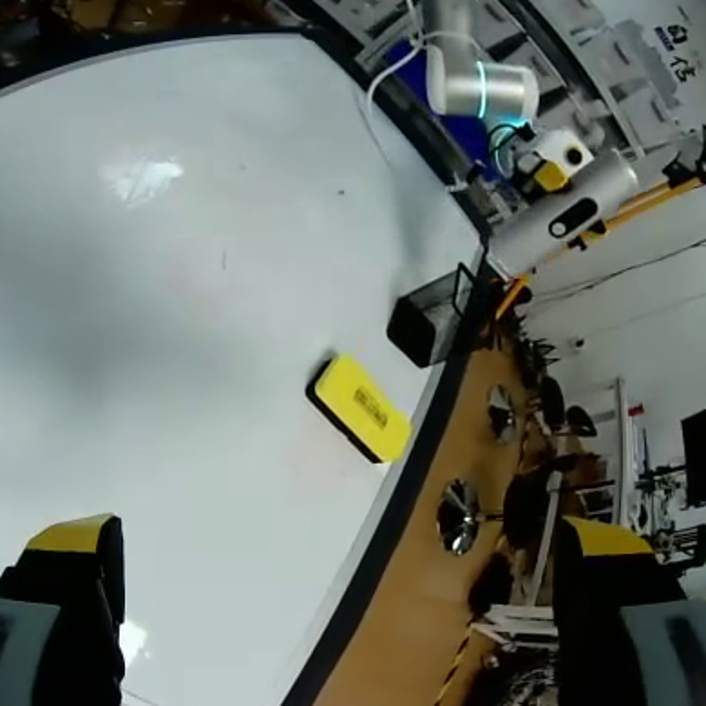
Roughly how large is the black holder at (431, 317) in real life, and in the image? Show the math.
Physical size: about 10.7 cm
Edges: (410, 359), (442, 275)
Apparent size = sqrt((442 - 410)^2 + (359 - 275)^2) = 90 px
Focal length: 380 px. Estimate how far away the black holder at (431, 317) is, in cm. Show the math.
Distance = focal length * physical size / apparent size = 380 * 10.7 / 90 = 45.2 cm
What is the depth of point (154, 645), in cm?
18.9
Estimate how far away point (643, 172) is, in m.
1.450
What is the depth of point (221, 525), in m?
0.256
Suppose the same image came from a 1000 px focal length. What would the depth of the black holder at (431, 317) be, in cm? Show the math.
Distance = focal length * physical size / apparent size = 1000 * 10.7 / 90 = 118.9 cm
